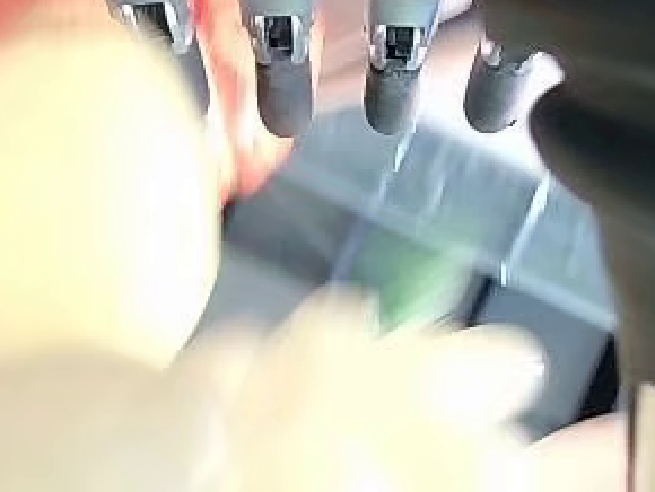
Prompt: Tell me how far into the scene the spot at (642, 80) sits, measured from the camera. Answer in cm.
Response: 5.0

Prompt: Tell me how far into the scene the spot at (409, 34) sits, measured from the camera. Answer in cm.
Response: 15.4

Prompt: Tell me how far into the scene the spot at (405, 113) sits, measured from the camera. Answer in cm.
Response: 18.6

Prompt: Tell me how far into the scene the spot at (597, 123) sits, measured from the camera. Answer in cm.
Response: 5.3

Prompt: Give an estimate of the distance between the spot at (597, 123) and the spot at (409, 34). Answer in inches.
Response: 4.2

